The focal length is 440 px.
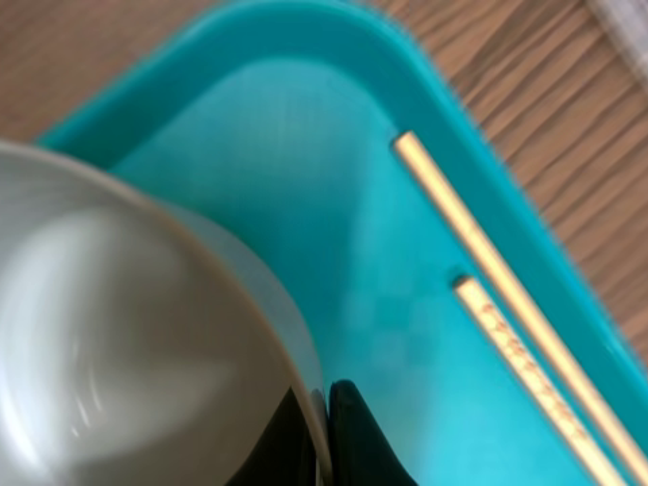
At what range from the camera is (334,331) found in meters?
0.149

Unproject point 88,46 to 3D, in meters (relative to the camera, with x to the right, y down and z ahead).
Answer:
(-0.074, -0.061, 0.136)

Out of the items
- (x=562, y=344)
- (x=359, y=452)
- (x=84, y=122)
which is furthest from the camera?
(x=562, y=344)

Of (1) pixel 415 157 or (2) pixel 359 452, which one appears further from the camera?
(1) pixel 415 157

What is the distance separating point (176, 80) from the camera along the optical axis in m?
0.130

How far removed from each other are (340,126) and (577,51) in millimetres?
88

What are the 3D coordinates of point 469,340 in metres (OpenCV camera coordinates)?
(0.051, 0.034, 0.154)

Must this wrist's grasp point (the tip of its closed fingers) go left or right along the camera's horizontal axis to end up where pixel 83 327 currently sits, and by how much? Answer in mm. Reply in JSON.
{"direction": "left", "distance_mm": 73}

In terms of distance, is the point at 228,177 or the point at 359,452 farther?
the point at 228,177

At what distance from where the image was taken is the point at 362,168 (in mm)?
144

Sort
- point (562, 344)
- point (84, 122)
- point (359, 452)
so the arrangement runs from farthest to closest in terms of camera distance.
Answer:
point (562, 344)
point (84, 122)
point (359, 452)

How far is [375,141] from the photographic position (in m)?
0.144

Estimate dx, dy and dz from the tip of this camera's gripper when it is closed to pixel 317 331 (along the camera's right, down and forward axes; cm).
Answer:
(-0.1, -0.4, 5.3)

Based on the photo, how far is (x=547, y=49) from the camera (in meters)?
0.151

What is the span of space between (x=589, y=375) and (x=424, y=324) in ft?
0.206

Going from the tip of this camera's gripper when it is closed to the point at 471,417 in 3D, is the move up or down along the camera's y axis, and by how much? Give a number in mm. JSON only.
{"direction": "down", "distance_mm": 29}

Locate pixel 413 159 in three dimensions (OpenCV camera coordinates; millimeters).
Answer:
(29, -27, 142)

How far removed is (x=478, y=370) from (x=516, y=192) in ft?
0.212

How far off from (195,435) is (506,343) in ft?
0.358

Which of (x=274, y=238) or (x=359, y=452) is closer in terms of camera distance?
(x=359, y=452)

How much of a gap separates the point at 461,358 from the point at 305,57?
11.4cm

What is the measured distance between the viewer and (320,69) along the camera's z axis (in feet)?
0.457

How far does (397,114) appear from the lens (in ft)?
0.459

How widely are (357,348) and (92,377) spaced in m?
0.085

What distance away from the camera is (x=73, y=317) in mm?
133

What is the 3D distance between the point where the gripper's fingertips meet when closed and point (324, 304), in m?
0.054

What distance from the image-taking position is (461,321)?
15.3cm
